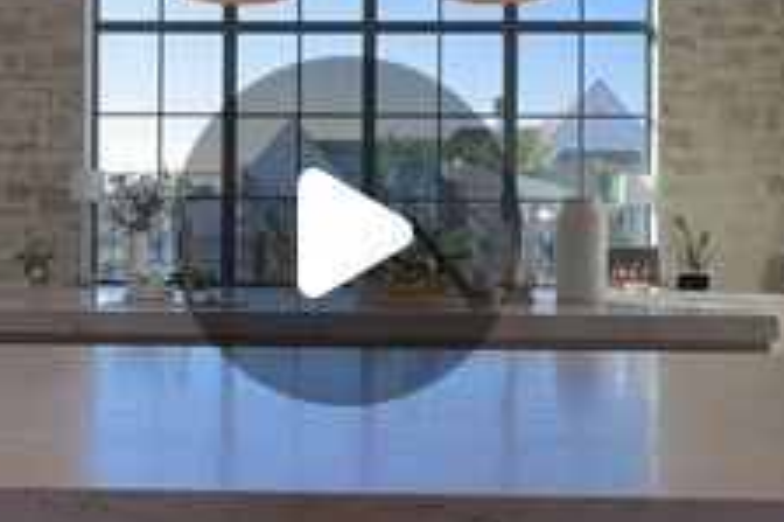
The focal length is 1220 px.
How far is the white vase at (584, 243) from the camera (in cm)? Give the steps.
Endpoints: (581, 196), (581, 303)
Real size ≈ 37.1 cm
Size in pixels = 303 - 196 = 107 px
Distance = focal length * real size / size in pixels = 1220 * 37.1 / 107 = 423.0 cm
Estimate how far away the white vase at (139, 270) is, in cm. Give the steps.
Endpoints: (141, 231), (141, 299)
Real size ≈ 30.0 cm
Size in pixels = 299 - 231 = 68 px
Distance = focal length * real size / size in pixels = 1220 * 30.0 / 68 = 538.2 cm
